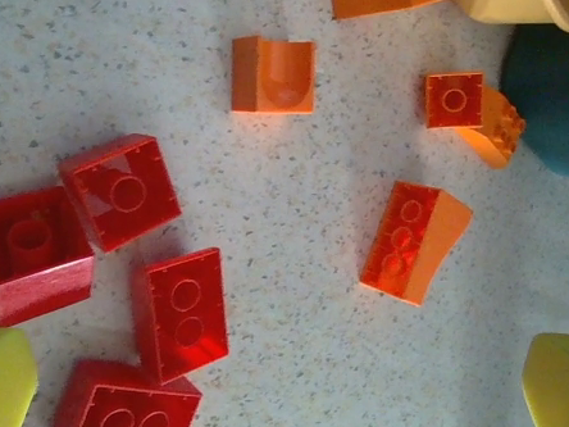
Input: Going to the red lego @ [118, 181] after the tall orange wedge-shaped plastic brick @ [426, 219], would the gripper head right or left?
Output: Left.
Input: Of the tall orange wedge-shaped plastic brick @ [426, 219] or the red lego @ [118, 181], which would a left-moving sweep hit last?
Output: The red lego.
